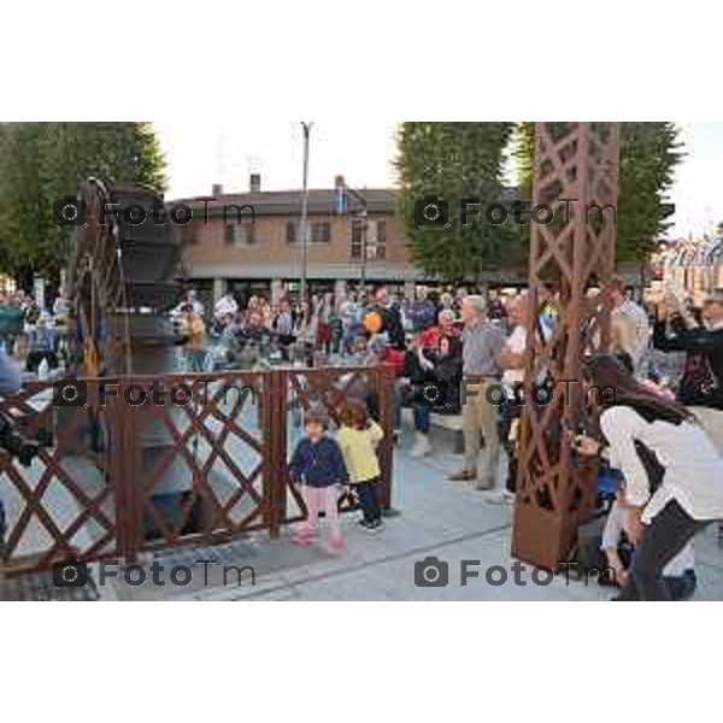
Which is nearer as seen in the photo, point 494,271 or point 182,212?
point 182,212

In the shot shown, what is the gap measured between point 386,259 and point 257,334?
82.1 ft

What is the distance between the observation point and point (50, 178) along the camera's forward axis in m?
31.9

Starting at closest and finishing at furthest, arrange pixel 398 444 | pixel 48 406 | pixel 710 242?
pixel 48 406 → pixel 398 444 → pixel 710 242

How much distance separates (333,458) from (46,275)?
109 feet

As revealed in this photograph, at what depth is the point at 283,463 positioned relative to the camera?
246 inches

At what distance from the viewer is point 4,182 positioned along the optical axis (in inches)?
1347

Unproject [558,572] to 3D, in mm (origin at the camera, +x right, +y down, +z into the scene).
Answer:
(1418, 1522, 5438)

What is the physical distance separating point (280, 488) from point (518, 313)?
2.79 m

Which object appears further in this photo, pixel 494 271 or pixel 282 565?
pixel 494 271

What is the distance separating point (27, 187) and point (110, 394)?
32.6 metres

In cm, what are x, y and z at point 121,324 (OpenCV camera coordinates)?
(-252, -39, 793)

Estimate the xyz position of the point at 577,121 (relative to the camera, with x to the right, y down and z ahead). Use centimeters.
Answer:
(144, -161, 505)

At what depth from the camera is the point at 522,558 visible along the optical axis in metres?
5.73

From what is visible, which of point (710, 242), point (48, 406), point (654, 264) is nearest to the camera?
point (48, 406)

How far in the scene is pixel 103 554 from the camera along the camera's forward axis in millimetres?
5484

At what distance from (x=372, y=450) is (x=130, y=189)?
4622 mm

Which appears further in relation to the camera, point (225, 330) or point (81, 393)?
point (225, 330)

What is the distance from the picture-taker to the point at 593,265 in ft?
17.5

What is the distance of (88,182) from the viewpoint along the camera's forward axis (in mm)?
9164

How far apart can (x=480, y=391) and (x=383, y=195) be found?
110ft

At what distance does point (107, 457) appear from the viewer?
5.48 meters

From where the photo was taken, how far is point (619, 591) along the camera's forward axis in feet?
16.6
